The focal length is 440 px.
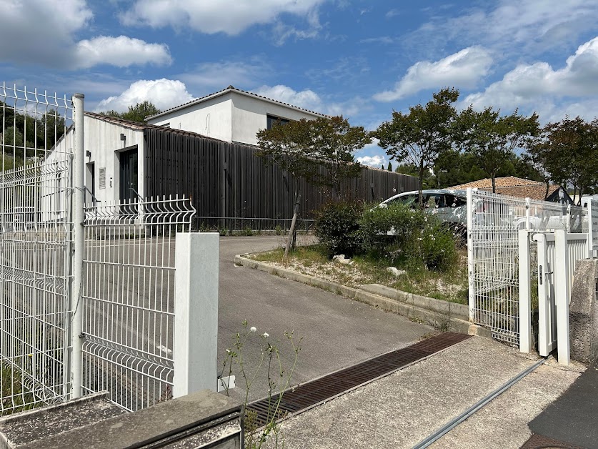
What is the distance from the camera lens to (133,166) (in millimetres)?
16391

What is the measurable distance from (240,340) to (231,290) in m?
2.51

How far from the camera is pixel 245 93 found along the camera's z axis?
20.8 m

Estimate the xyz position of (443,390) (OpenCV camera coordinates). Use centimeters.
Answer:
(151, 173, 457)

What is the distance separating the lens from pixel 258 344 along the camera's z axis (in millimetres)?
5801

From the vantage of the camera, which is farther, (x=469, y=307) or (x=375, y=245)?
(x=375, y=245)

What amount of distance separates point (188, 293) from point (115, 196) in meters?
15.8

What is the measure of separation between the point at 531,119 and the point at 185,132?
12349mm

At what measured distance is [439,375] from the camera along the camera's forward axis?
499 centimetres

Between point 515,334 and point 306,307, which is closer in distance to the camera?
point 515,334

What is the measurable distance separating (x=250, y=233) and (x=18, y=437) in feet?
53.2

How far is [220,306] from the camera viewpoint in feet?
24.0

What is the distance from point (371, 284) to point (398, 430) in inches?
192

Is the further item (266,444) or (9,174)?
(9,174)

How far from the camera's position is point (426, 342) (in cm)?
634

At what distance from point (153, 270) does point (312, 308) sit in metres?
5.12

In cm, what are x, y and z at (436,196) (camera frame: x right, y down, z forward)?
(386, -77, 1226)

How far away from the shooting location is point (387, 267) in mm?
9461

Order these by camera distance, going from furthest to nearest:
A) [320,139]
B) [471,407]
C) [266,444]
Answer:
[320,139] > [471,407] > [266,444]

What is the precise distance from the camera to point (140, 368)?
2982 mm

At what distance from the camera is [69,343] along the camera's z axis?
3.45 metres

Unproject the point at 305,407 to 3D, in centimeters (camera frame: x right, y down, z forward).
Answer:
(6, 170, 407)

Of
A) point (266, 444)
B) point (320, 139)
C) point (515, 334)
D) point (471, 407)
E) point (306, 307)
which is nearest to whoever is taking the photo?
point (266, 444)
